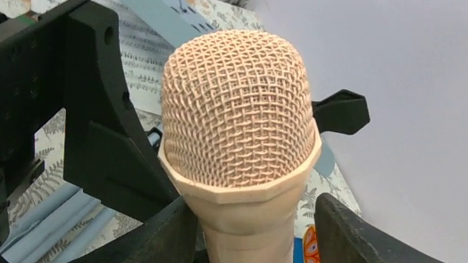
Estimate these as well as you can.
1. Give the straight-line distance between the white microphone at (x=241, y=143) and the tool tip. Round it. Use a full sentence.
The white microphone at (x=241, y=143) sits 5 centimetres from the gripper's fingertips.
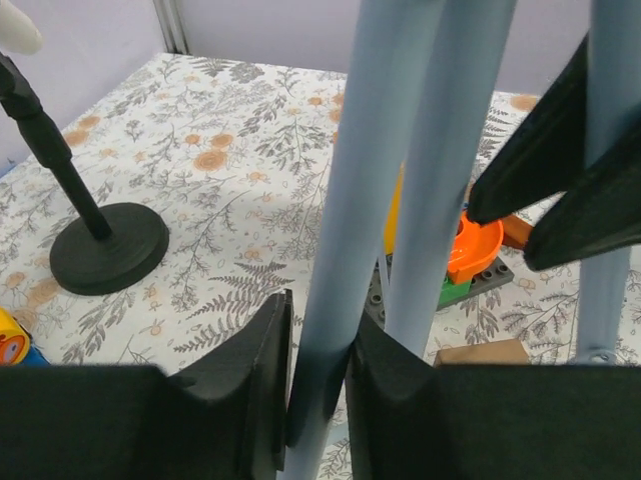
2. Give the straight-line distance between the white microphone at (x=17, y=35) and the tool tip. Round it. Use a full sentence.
The white microphone at (x=17, y=35) sits 32 centimetres from the gripper's fingertips.
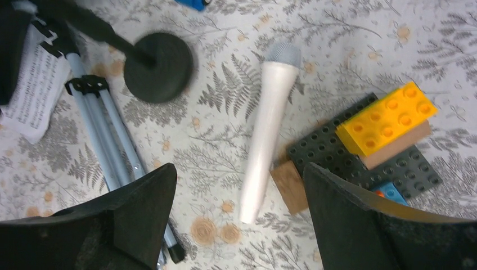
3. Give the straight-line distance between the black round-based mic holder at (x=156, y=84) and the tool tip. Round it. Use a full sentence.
The black round-based mic holder at (x=156, y=84) sits 26 centimetres from the gripper's fingertips.
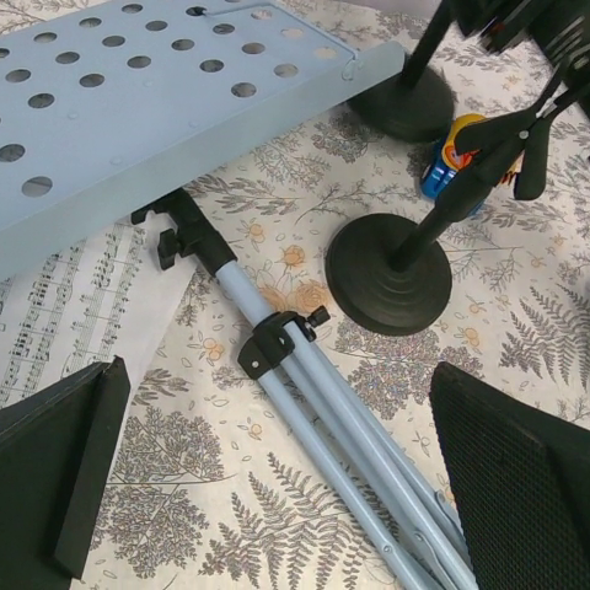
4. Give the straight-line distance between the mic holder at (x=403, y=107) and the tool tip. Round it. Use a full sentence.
The mic holder at (x=403, y=107) sits 40 centimetres from the gripper's fingertips.
